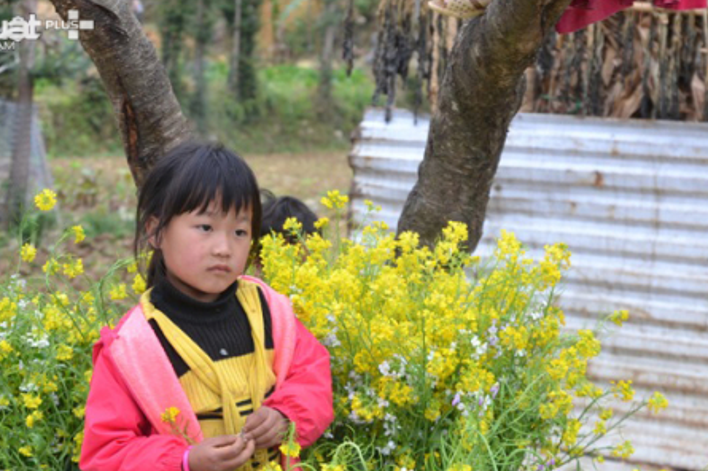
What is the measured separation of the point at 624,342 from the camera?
5.24 m

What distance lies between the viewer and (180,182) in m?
2.22

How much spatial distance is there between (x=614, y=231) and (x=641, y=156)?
37 cm

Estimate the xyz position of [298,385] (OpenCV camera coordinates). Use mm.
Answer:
(-111, 300, 2222)

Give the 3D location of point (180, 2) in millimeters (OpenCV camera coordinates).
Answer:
(-2993, -4023, 19206)

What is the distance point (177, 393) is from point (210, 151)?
50cm

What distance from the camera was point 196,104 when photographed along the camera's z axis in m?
19.0

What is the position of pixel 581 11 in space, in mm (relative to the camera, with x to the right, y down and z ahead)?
(604, -595, 3027)

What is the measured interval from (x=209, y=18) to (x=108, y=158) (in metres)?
3.25

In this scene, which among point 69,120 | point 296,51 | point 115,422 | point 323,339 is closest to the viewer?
point 115,422

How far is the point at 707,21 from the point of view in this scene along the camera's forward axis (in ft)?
17.0

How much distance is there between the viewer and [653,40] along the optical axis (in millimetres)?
5271

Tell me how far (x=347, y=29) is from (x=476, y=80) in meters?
2.27

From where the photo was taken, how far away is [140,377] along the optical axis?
212cm

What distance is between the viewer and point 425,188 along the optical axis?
322 cm

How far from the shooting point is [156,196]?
90.0 inches

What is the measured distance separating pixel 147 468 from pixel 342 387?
1.87ft

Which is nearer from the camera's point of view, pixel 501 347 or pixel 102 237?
pixel 501 347

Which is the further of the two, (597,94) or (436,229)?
(597,94)

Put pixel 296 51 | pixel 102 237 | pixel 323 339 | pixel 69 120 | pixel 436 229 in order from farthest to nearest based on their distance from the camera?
pixel 296 51 → pixel 69 120 → pixel 102 237 → pixel 436 229 → pixel 323 339

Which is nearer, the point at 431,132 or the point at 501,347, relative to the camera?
the point at 501,347

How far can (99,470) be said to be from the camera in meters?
2.06

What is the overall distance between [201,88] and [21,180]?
28.0 feet
